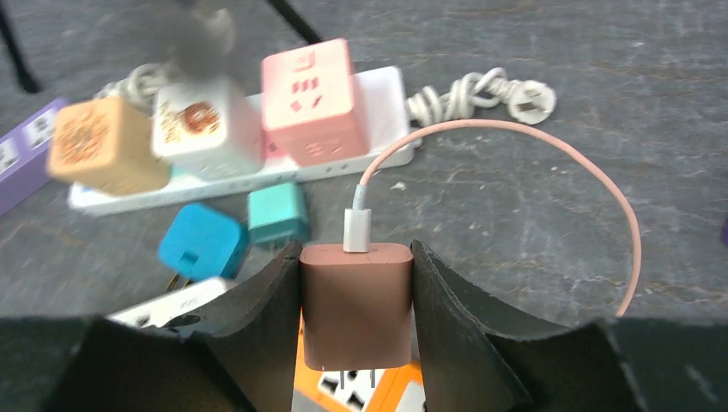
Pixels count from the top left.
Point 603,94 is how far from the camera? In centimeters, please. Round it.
29 centimeters
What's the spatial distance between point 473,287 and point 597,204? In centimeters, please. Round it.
22 centimeters
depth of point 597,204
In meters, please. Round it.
0.27 meters
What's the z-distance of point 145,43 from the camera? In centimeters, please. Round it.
41 centimeters
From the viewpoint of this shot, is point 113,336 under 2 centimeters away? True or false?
False
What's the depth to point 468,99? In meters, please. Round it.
0.29 meters
